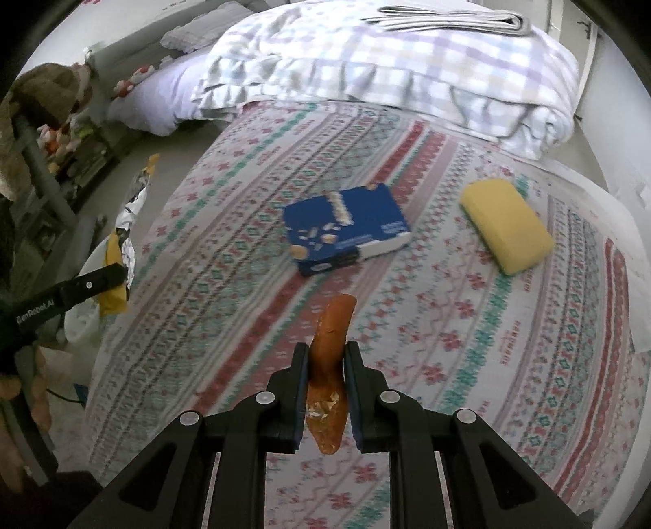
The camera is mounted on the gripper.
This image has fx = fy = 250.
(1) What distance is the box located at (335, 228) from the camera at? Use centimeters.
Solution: 18.5 centimeters
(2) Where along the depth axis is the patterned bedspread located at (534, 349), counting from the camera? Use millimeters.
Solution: 149 millimeters
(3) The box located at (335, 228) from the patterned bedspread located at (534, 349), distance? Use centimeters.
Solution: 19.2 centimeters
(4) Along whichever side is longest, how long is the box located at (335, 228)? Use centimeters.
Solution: 9.0 centimeters
